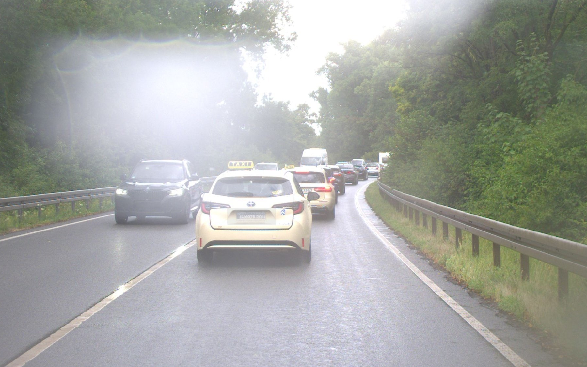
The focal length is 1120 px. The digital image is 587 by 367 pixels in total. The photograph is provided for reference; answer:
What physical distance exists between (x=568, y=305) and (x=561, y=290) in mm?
1935

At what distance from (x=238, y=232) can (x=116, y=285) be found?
243 centimetres

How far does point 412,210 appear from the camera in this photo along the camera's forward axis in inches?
1252

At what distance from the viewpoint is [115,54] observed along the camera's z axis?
46.4 meters

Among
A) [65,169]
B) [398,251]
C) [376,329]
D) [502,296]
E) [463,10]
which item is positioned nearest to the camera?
[376,329]

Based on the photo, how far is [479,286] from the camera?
1350 centimetres

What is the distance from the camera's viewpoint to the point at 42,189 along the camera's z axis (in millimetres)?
34096

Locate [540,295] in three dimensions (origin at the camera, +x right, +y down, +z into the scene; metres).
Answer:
(2.80, 1.26, 12.70)

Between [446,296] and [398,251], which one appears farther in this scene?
[398,251]

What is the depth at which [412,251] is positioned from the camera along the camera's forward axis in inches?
783

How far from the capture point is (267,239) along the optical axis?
16060 mm

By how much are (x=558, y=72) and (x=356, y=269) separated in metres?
18.5

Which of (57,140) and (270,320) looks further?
(57,140)

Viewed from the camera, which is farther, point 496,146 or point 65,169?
point 65,169

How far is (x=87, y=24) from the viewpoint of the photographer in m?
38.5

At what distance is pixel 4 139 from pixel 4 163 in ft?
7.97

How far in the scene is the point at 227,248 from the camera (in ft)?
52.8

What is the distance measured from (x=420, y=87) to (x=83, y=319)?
162 feet

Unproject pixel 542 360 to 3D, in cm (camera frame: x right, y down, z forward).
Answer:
(198, 140, 891)

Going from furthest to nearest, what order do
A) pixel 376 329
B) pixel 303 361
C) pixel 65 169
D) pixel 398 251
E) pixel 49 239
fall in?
pixel 65 169 → pixel 49 239 → pixel 398 251 → pixel 376 329 → pixel 303 361

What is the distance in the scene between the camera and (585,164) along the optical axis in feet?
66.2

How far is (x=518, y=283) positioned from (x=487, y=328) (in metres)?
3.09

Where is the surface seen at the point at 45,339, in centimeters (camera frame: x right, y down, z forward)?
(-217, 136, 983)
